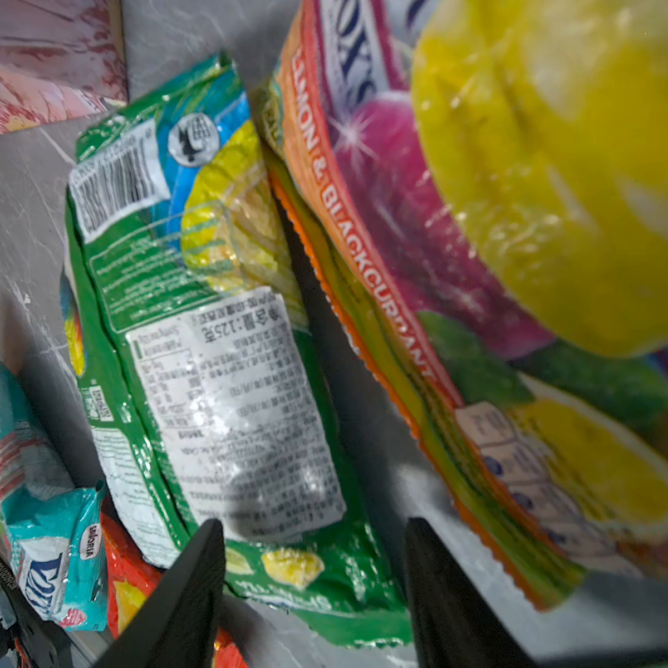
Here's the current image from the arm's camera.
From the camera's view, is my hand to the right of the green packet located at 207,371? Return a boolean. True
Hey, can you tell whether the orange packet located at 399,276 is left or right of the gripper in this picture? Right.
